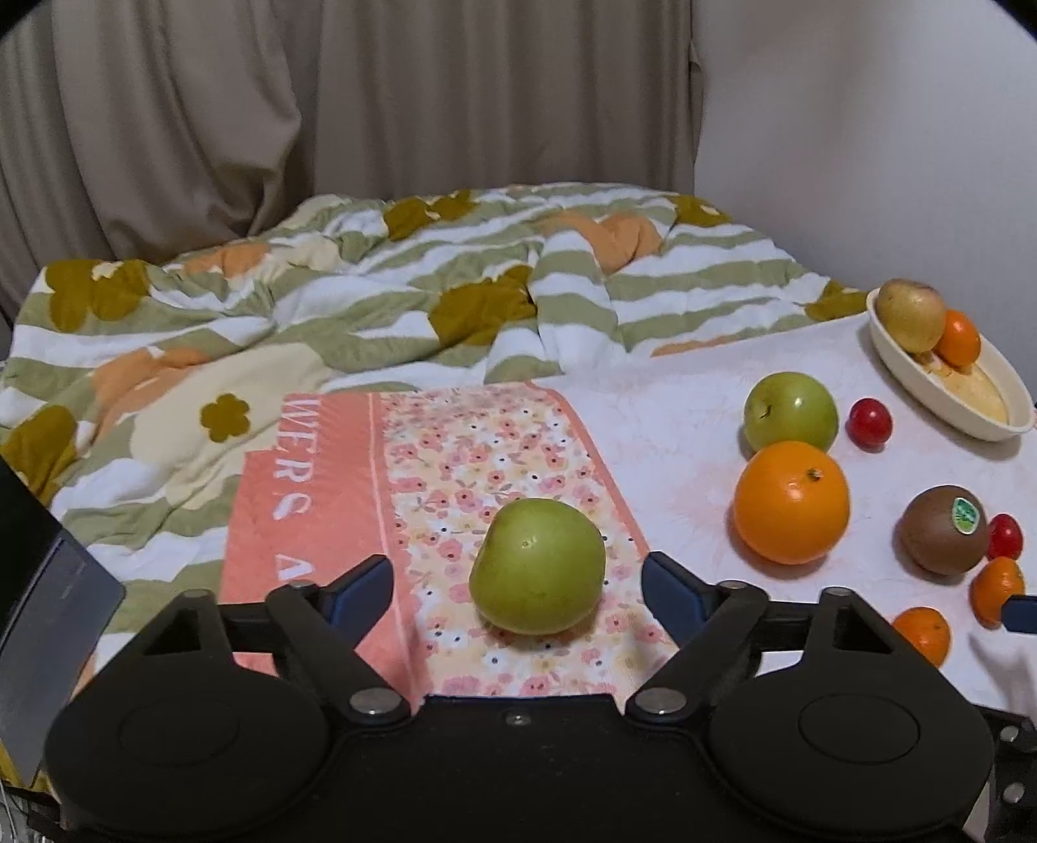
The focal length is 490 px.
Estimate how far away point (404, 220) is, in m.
0.934
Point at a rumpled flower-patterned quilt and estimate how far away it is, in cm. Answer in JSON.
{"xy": [291, 292], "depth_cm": 70.6}
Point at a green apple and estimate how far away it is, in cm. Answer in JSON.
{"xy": [537, 566], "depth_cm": 16.5}
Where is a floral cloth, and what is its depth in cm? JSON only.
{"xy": [448, 454], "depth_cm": 25.7}
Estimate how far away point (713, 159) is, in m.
1.124
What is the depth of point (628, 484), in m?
0.242
